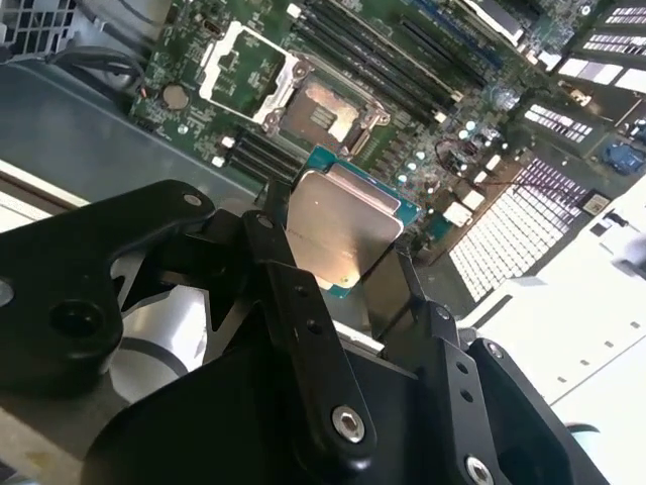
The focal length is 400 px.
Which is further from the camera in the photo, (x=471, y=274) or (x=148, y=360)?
(x=148, y=360)

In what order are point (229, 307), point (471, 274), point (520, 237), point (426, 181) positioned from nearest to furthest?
1. point (229, 307)
2. point (520, 237)
3. point (471, 274)
4. point (426, 181)

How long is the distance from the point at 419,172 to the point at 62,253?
340 millimetres

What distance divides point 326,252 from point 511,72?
0.283 metres

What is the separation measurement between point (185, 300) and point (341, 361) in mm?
391

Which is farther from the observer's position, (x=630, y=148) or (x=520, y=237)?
(x=520, y=237)

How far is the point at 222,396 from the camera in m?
0.067

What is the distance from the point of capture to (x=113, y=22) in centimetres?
32.6

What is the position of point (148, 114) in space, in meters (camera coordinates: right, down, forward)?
(-0.152, -0.111, 0.347)

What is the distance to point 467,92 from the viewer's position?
339mm

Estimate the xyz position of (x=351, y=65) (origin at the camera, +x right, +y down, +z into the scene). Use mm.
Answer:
(24, -145, 328)

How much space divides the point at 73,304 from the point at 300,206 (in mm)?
82

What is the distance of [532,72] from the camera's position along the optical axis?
0.914 ft

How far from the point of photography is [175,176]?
36.5 centimetres

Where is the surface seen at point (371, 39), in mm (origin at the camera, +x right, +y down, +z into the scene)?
(40, -162, 319)

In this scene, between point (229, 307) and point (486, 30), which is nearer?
point (229, 307)

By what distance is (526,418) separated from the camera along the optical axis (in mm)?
93

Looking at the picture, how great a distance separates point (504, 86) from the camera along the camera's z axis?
33.9 cm

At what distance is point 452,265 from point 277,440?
322 millimetres

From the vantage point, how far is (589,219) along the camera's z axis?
0.242 metres

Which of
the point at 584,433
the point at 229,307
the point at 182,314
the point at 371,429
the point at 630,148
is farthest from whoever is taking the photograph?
the point at 584,433

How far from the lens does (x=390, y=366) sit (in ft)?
0.293

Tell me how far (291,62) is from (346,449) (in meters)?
0.315
